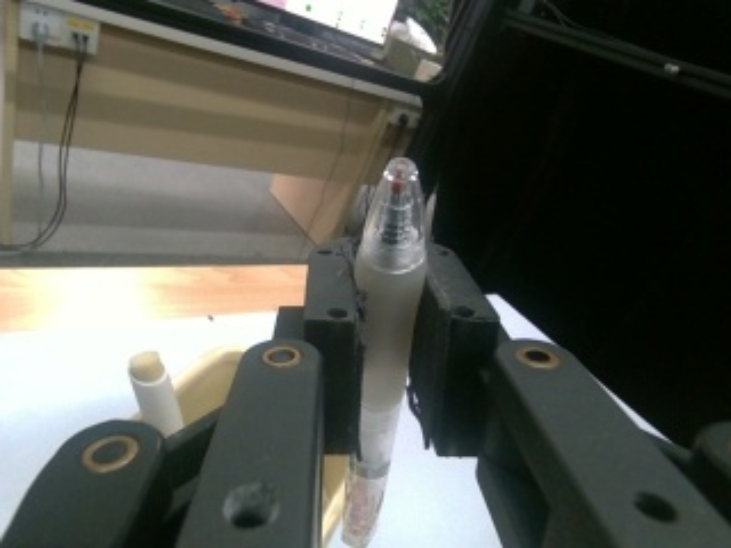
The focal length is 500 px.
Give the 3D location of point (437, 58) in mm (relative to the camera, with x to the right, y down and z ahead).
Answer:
(226, -687, 1596)

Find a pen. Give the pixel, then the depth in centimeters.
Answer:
(387, 332), 10.0 centimeters

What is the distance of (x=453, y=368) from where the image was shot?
0.084 metres

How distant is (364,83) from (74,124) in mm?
856

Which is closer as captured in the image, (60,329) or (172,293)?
(60,329)

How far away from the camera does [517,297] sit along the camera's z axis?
1309mm

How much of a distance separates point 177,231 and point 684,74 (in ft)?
4.839

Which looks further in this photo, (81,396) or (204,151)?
(204,151)

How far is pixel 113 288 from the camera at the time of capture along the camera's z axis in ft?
1.373

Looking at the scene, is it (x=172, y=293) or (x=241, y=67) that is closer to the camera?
(x=172, y=293)

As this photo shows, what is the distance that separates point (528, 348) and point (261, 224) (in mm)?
1967

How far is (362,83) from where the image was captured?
156.9cm

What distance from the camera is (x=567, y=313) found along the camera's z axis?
120.2cm

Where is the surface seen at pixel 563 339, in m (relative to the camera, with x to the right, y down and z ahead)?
(0.464, 0.154, 1.210)

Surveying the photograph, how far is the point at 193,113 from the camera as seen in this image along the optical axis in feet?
4.622

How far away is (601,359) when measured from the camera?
113.9 cm

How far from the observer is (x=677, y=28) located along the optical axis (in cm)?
105.5

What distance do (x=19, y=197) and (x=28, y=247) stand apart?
7.82 inches
